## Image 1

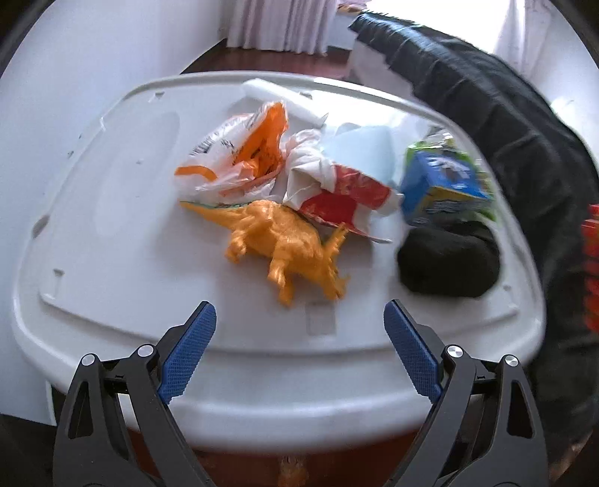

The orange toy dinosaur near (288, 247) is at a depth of 12.0 centimeters.
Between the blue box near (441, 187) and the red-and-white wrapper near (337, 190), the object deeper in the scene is the blue box.
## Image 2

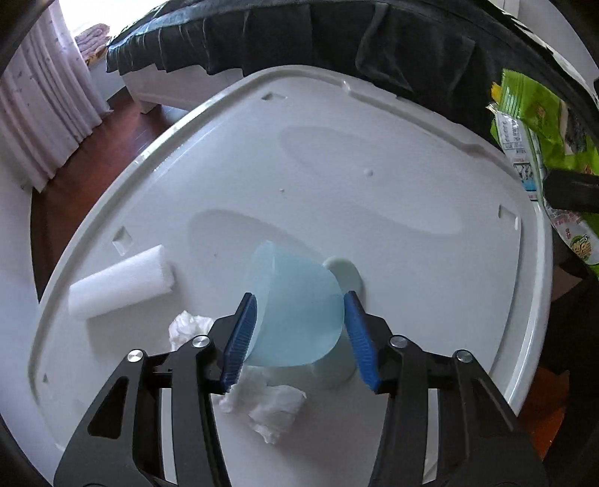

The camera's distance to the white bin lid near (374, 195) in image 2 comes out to 17.0 centimeters.
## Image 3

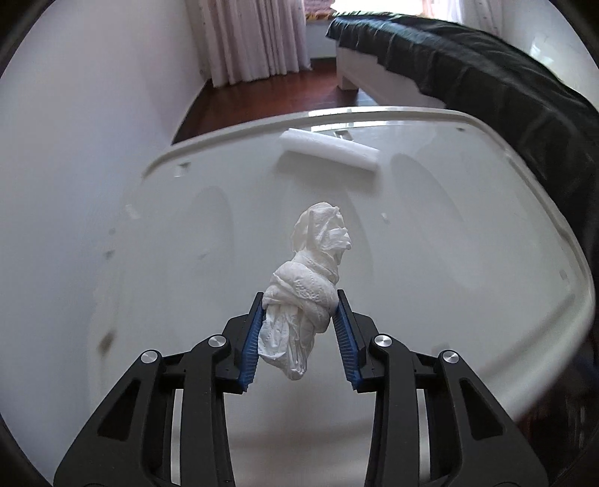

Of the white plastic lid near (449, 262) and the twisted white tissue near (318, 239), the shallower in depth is the twisted white tissue.
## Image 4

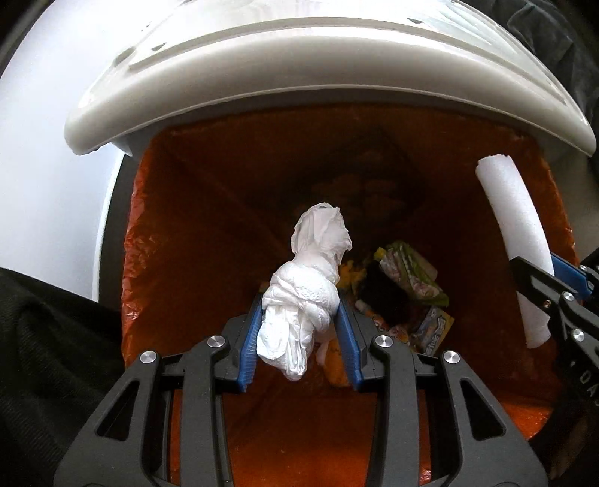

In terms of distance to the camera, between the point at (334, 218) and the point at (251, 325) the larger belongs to the point at (334, 218).
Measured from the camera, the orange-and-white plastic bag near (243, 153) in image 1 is 16.2 centimeters away.
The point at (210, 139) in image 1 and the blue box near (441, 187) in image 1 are 18.3 centimeters apart.
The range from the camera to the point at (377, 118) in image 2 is 21.4 centimeters.
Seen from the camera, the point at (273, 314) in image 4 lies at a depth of 8.9 centimeters.
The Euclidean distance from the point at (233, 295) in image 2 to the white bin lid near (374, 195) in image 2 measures 12.6 centimeters.
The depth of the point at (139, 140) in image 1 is 19.1 centimeters.
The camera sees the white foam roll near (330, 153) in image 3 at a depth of 23.6 centimeters.
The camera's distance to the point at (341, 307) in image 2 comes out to 11.5 centimeters.
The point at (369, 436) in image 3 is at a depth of 10.7 centimeters.
